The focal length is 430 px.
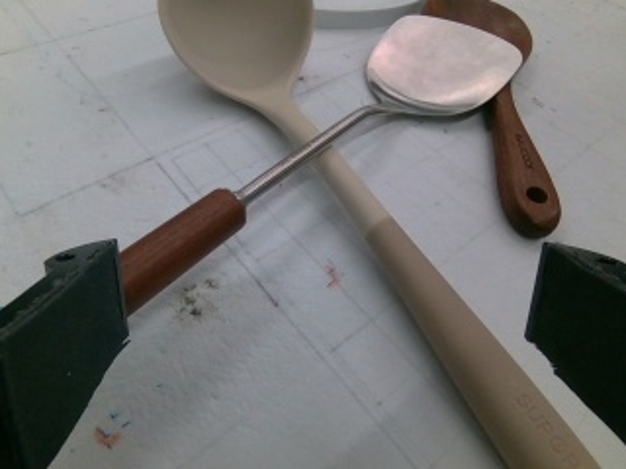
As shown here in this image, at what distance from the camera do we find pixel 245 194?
0.165m

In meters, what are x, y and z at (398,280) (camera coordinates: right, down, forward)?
(0.032, 0.018, 0.165)

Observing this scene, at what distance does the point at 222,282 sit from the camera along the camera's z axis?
16.8 cm

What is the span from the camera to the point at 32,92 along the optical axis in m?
0.220

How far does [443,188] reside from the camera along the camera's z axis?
0.215 m

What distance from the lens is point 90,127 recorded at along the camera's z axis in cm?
21.0

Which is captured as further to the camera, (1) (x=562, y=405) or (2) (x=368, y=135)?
(2) (x=368, y=135)

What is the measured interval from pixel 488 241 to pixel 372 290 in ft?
0.207

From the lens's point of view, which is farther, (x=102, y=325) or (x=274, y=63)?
(x=274, y=63)

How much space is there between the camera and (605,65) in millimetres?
309

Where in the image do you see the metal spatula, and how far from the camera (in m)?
[445, 65], 0.260 m

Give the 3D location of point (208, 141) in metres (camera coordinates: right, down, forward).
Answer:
(-0.054, -0.048, 0.215)

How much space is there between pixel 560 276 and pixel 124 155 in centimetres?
18.7

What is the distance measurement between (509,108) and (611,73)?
0.407 feet

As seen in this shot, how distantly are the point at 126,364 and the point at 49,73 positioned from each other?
0.608 feet

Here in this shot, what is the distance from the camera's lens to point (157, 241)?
0.439ft

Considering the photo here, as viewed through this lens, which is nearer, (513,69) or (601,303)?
(601,303)

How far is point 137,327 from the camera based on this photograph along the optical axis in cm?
15.2
